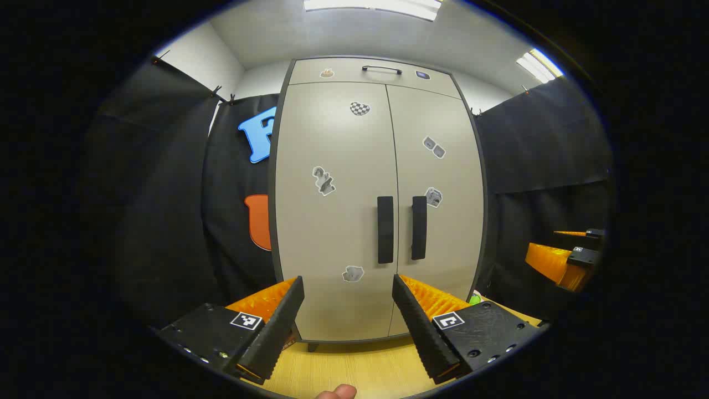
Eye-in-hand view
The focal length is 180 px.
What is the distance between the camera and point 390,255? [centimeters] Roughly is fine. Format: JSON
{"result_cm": 31}
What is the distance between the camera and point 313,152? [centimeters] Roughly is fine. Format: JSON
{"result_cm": 32}
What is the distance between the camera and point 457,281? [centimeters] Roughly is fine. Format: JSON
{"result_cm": 35}
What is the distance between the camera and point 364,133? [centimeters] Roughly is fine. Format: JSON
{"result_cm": 33}
